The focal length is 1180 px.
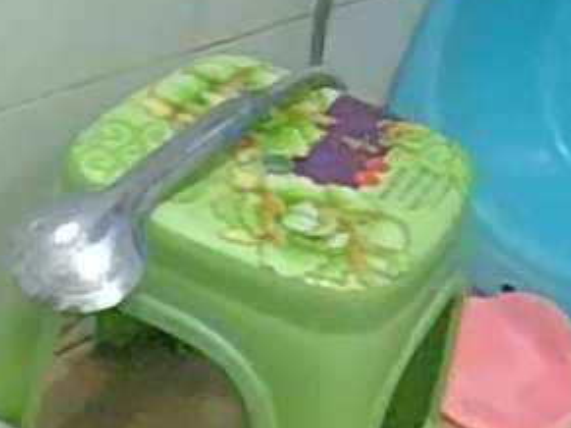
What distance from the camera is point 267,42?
108.7 centimetres

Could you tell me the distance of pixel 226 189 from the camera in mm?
747

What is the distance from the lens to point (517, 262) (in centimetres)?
115.1

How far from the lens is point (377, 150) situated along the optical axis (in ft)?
2.686

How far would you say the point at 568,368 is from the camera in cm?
119.0

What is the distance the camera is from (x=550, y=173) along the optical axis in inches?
47.28

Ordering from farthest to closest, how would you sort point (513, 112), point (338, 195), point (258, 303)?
point (513, 112) → point (338, 195) → point (258, 303)

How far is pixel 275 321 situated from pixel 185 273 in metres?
0.060

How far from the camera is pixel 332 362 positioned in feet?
2.319

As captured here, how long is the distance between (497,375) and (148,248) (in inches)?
21.51

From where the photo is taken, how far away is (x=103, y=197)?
70.2 cm

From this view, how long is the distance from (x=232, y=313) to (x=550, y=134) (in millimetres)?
611

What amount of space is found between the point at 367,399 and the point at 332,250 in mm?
94

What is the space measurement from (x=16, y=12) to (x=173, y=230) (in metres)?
0.633

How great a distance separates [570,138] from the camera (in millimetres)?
1214

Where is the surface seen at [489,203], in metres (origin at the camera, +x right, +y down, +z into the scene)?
(0.200, -0.011, 1.188)

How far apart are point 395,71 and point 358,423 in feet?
2.057

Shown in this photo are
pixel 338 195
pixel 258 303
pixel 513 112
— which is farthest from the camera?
pixel 513 112

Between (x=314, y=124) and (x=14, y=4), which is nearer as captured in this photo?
(x=314, y=124)

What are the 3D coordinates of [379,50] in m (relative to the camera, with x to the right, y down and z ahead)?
(0.099, -0.174, 1.260)

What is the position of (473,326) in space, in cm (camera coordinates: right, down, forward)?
(18.6, 11.2, 119.8)

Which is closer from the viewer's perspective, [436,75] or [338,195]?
[338,195]

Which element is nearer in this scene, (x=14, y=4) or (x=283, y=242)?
(x=283, y=242)
